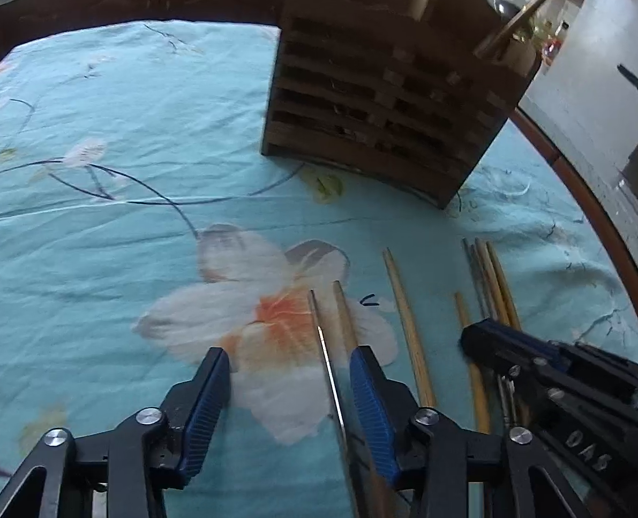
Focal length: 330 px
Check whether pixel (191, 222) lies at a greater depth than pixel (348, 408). Yes
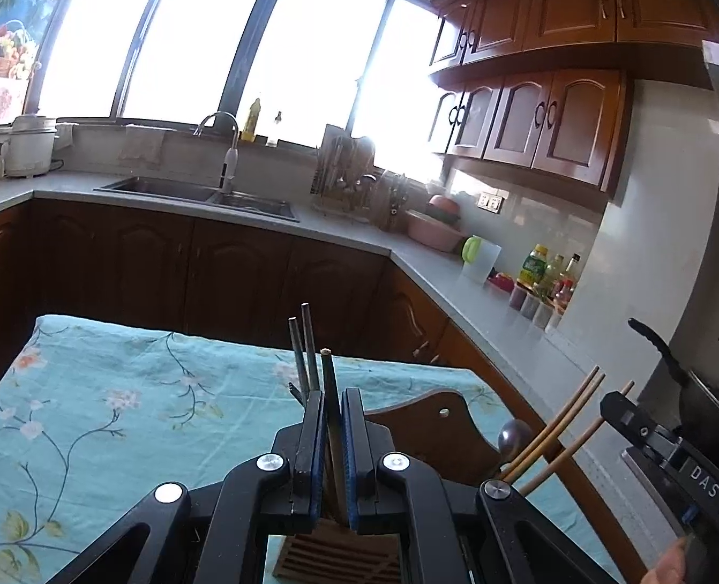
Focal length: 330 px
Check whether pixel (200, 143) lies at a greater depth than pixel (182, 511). Yes
